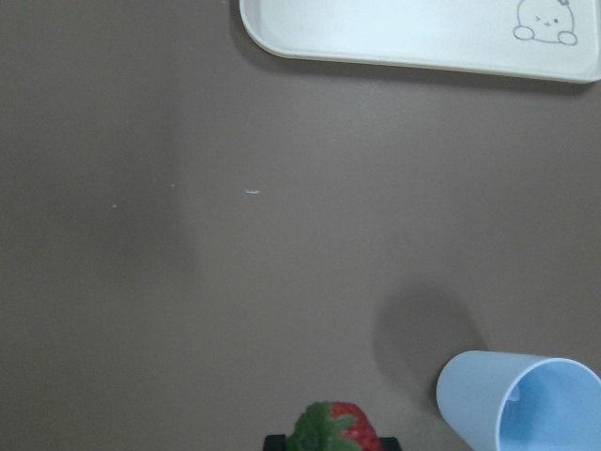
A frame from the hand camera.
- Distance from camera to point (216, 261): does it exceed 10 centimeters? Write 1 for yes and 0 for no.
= 1
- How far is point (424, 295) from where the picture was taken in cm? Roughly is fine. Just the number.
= 31
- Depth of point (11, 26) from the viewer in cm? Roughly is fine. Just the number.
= 28
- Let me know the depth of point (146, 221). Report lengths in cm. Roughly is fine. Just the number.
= 28
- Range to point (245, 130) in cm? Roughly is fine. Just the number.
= 30
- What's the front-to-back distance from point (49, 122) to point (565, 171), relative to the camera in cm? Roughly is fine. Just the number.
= 7
